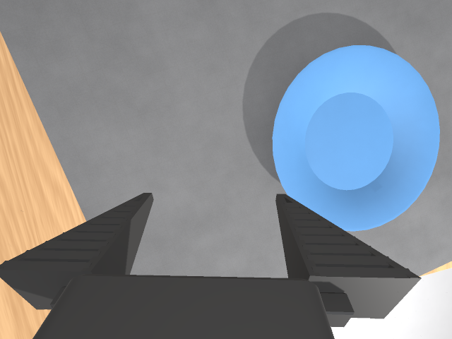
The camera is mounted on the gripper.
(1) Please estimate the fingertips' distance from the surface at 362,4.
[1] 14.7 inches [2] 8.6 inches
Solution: 2
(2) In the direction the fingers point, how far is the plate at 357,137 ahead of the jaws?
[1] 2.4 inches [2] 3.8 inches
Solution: 2
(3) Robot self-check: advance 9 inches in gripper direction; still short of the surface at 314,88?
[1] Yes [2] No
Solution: 2
